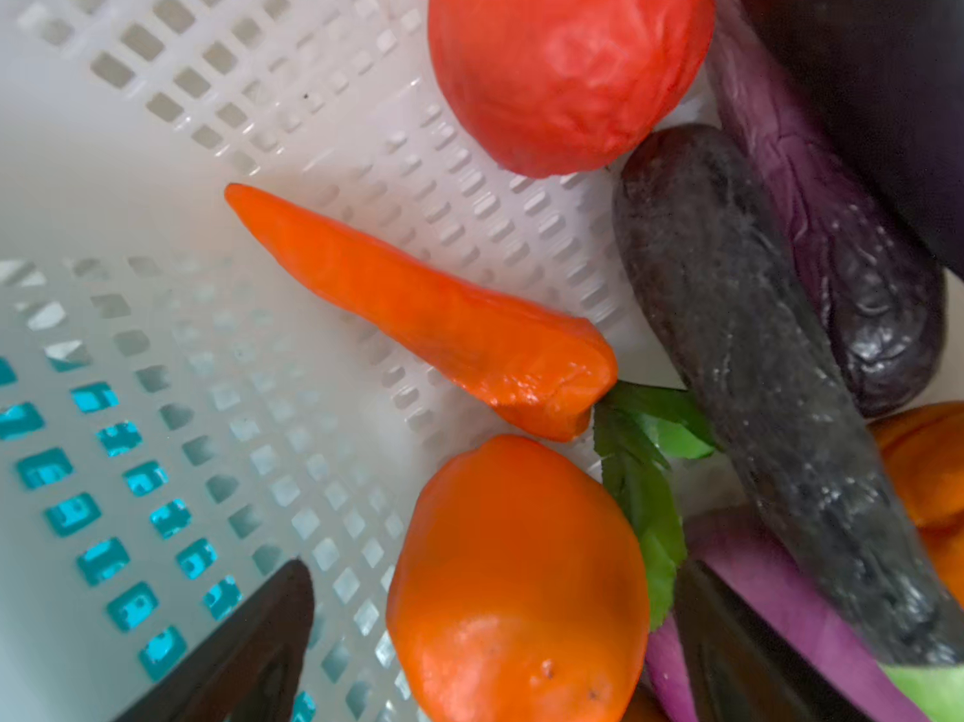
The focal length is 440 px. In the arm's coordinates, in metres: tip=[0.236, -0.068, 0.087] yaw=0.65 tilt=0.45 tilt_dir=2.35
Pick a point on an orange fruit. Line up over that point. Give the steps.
Orange fruit: pixel (516, 615)
Going straight down, the gripper lands at: (492, 564)
Error right in the picture ≈ 0.006 m
Error up in the picture ≈ -0.009 m
Picture right, in the arm's axes = (cos(yaw), sin(yaw)) = (cos(0.65), sin(0.65)) = (0.796, 0.605)
Picture up, in the arm's axes = (-sin(yaw), cos(yaw)) = (-0.605, 0.796)
Move = error right * picture right + error up * picture up = 0.006 * (0.796, 0.605) + (-0.009) * (-0.605, 0.796) = (0.010, -0.004) m
New position = tip + move = (0.236, -0.068) + (0.010, -0.004) = (0.246, -0.072) m
Length of the move = sqrt(0.010^2 + (-0.004)^2) = 0.011 m
Lined up to begin with (within 0.02 m)? 0.011 < 0.02, so yes
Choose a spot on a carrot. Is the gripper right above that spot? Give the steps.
Carrot: pixel (525, 357)
Going straight down, the gripper lands at: (492, 564)
Error right in the picture ≈ 0.008 m
Error up in the picture ≈ 0.044 m
Picture right, in the arm's axes = (cos(yaw), sin(yaw)) = (cos(0.65), sin(0.65)) = (0.796, 0.605)
Picture up, in the arm's axes = (-sin(yaw), cos(yaw)) = (-0.605, 0.796)
Move = error right * picture right + error up * picture up = 0.008 * (0.796, 0.605) + 0.044 * (-0.605, 0.796) = (-0.020, 0.040) m
New position = tip + move = (0.236, -0.068) + (-0.020, 0.040) = (0.216, -0.028) m
Length of the move = sqrt((-0.020)^2 + 0.040^2) = 0.045 m
Lined up (within 0.02 m)? 0.045 >= 0.02, so no
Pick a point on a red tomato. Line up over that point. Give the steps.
Red tomato: pixel (568, 47)
Going straight down, the gripper lands at: (492, 564)
Error right in the picture ≈ 0.017 m
Error up in the picture ≈ 0.110 m
Picture right, in the arm's axes = (cos(yaw), sin(yaw)) = (cos(0.65), sin(0.65)) = (0.796, 0.605)
Picture up, in the arm's axes = (-sin(yaw), cos(yaw)) = (-0.605, 0.796)
Move = error right * picture right + error up * picture up = 0.017 * (0.796, 0.605) + 0.110 * (-0.605, 0.796) = (-0.053, 0.098) m
New position = tip + move = (0.236, -0.068) + (-0.053, 0.098) = (0.183, 0.030) m
Length of the move = sqrt((-0.053)^2 + 0.098^2) = 0.111 m
Lined up to begin with (within 0.02 m)? 0.111 >= 0.02, so no
